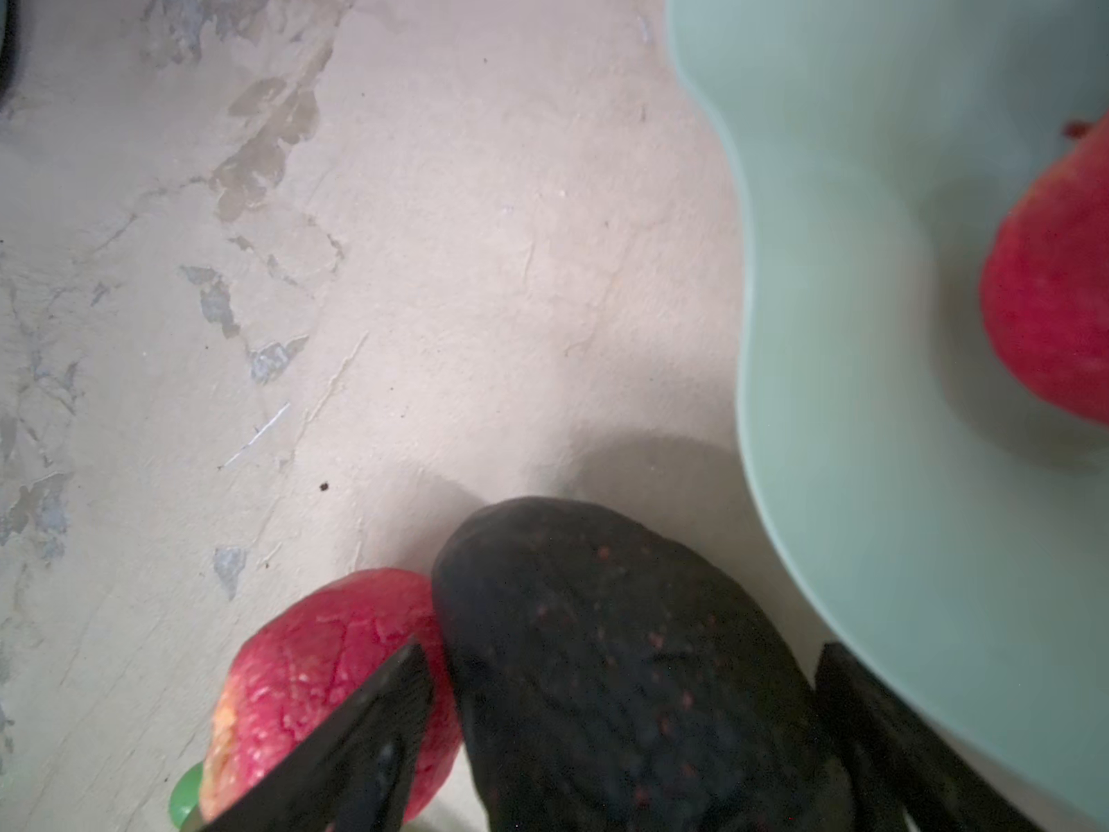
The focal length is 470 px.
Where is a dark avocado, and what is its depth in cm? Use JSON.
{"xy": [637, 697], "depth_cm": 6.7}
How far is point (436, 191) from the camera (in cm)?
15.1
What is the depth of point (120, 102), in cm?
20.5
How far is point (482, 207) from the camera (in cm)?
14.5
